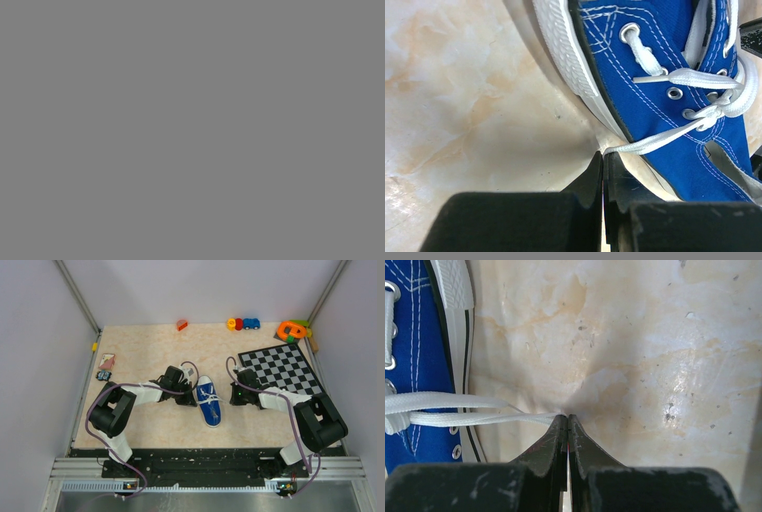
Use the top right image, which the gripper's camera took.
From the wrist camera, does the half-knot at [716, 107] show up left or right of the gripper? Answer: right
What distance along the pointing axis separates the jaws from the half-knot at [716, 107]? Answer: 0.8 cm
